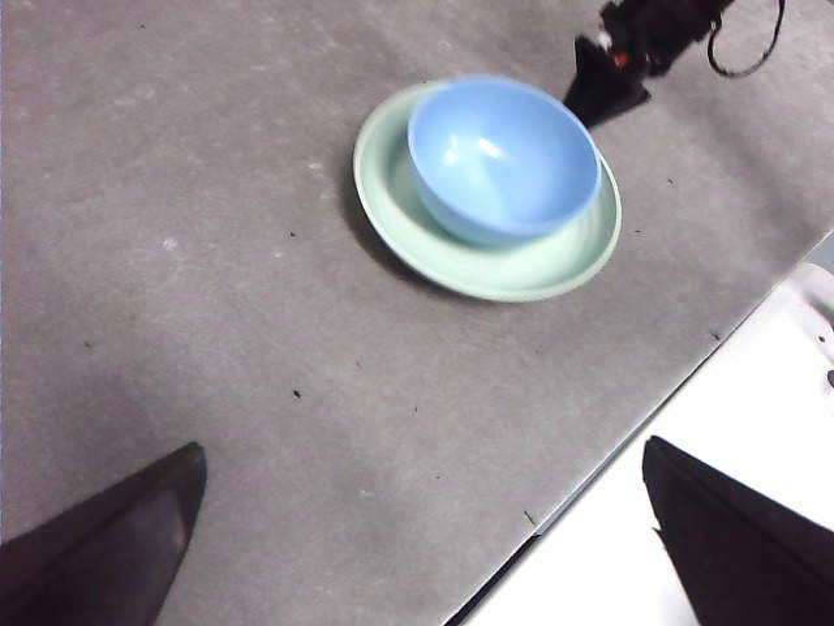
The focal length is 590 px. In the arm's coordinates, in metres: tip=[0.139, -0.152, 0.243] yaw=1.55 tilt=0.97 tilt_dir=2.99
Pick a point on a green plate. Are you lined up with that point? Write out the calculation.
Green plate: pixel (516, 271)
Spot straight below the gripper: (347, 615)
Error right in the image ≈ 0.107 m
Error up in the image ≈ 0.230 m
Image right, in the arm's axes = (cos(yaw), sin(yaw)) = (cos(1.55), sin(1.55)) = (0.021, 1.000)
Image up, in the arm's axes = (-sin(yaw), cos(yaw)) = (-1.000, 0.021)
Move = error right × image right + error up × image up = 0.107 × (0.021, 1.000) + 0.230 × (-1.000, 0.021) = (-0.228, 0.112) m
Target = tip + move = (0.139, -0.152) + (-0.228, 0.112) = (-0.089, -0.040) m
Distance to move = √((-0.228)² + 0.112²) = 0.254 m
Lined up (within 0.02 m)? 0.254 ≥ 0.02, so no
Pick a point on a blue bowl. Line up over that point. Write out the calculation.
Blue bowl: pixel (502, 155)
Spot straight below the gripper: (347, 615)
Error right in the image ≈ 0.096 m
Error up in the image ≈ 0.328 m
Image right, in the arm's axes = (cos(yaw), sin(yaw)) = (cos(1.55), sin(1.55)) = (0.021, 1.000)
Image up, in the arm's axes = (-sin(yaw), cos(yaw)) = (-1.000, 0.021)
Move = error right × image right + error up × image up = 0.096 × (0.021, 1.000) + 0.328 × (-1.000, 0.021) = (-0.326, 0.103) m
Target = tip + move = (0.139, -0.152) + (-0.326, 0.103) = (-0.187, -0.049) m
Distance to move = √((-0.326)² + 0.103²) = 0.342 m
Already lined up (within 0.02 m)? 0.342 ≥ 0.02, so no
